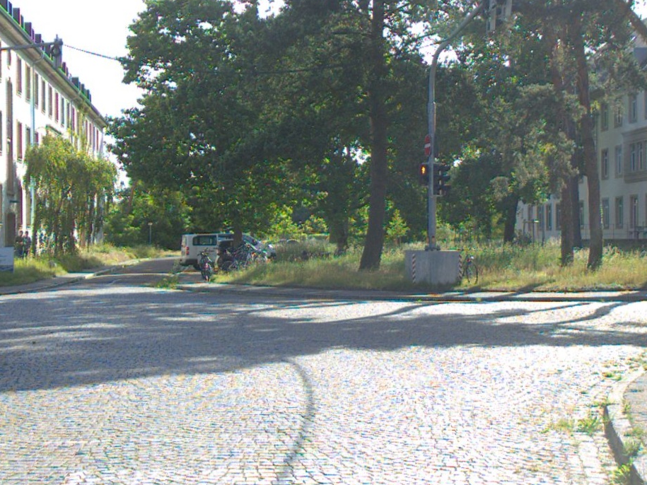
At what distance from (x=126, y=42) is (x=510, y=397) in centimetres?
4265

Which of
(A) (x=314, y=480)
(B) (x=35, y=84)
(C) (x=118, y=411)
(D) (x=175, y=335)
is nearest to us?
(A) (x=314, y=480)

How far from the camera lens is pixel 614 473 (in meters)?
7.86

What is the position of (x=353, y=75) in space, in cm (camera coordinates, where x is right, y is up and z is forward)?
(97, 524, 3745)

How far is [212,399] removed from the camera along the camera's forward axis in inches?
431

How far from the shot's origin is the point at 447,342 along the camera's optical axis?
17.1 m

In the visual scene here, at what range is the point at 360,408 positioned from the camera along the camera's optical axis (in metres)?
10.5

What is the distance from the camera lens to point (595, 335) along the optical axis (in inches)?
745

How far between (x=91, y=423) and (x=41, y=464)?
5.94 ft

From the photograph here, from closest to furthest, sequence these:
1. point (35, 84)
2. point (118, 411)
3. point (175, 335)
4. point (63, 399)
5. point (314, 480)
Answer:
point (314, 480), point (118, 411), point (63, 399), point (175, 335), point (35, 84)

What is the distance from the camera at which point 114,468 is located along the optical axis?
25.4 feet

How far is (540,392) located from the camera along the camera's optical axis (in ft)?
39.0

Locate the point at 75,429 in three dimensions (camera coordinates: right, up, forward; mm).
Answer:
(-2026, -1453, 9248)

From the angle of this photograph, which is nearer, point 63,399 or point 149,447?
point 149,447

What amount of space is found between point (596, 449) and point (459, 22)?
25.3 meters

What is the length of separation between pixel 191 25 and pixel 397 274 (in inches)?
716

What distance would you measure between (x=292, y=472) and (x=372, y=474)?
0.54 m

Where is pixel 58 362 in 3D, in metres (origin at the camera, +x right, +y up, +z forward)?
(-3.38, -1.45, 14.44)

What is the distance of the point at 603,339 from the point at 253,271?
22.0 m

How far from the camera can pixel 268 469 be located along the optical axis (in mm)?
7588

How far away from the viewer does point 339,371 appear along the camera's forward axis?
13282 millimetres

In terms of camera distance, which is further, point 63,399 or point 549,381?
point 549,381

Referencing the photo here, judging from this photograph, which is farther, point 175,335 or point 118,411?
point 175,335
